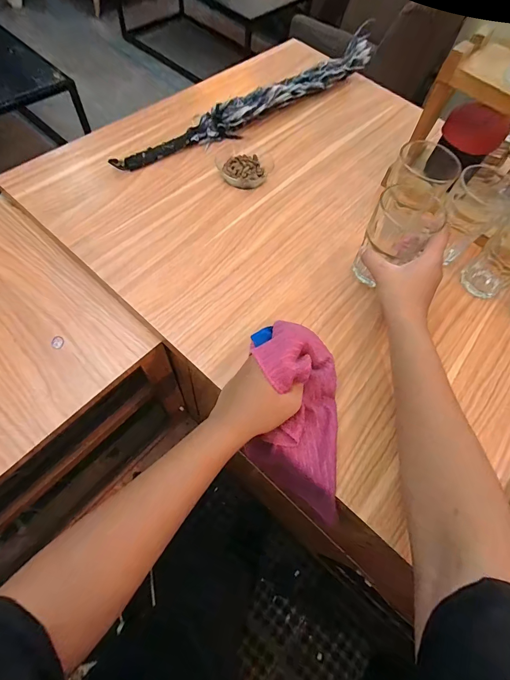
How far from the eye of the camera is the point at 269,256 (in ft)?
1.712

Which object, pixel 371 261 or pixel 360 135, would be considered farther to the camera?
pixel 360 135

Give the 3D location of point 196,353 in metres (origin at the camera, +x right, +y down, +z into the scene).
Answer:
(-0.079, 0.018, 0.440)

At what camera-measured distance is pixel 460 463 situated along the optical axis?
306mm

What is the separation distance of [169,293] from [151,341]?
0.246ft

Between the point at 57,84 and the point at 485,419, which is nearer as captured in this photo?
the point at 485,419

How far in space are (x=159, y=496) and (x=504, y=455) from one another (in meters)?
0.425

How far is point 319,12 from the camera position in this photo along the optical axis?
2.041 m

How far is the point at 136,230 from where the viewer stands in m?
0.523

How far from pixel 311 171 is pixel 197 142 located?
0.710 ft

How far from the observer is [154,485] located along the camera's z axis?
313 mm

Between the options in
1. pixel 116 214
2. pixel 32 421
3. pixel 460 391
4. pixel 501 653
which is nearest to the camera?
pixel 501 653

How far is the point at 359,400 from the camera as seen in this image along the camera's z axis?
0.433m

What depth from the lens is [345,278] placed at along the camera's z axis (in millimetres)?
518

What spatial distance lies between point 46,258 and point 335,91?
705 mm

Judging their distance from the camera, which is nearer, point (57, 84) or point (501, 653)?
point (501, 653)

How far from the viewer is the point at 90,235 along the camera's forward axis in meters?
0.508

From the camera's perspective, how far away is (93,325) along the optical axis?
471 mm

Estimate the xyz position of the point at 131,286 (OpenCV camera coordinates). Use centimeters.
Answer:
(-17.8, -7.8, 47.5)

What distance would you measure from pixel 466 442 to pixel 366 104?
751mm

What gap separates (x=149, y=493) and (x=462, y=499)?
0.281 m

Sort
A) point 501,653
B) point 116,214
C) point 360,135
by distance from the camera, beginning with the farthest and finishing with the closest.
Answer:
point 360,135 → point 116,214 → point 501,653

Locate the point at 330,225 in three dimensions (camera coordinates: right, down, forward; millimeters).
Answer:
(129, -197, 565)
